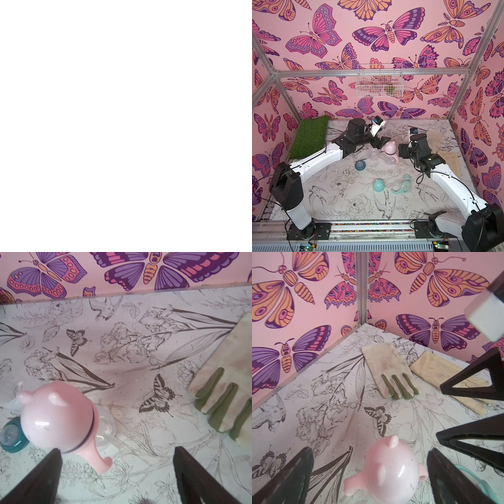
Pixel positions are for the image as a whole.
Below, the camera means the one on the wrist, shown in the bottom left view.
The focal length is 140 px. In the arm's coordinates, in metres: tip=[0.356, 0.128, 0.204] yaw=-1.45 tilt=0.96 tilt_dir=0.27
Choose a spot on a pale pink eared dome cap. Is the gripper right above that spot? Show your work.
Pale pink eared dome cap: at (58, 418)
Where the gripper would land: (138, 455)
Gap right in the picture ≈ -0.061 m
Gap up in the picture ≈ 0.029 m
Picture right, in the arm's axes = (cos(yaw), sin(yaw)) = (cos(-1.45), sin(-1.45)) = (0.121, -0.993)
Picture up, in the arm's axes = (-sin(yaw), cos(yaw)) = (0.993, 0.121)
Move = gap right × picture right + gap up × picture up = -0.061 × (0.121, -0.993) + 0.029 × (0.993, 0.121) = (0.021, 0.064) m
Goal = tip + move = (0.356, 0.128) + (0.021, 0.064) = (0.377, 0.192) m
Length of the move = √(0.021² + 0.064²) = 0.067 m
Lined up (within 0.02 m)? 0.067 ≥ 0.02, so no
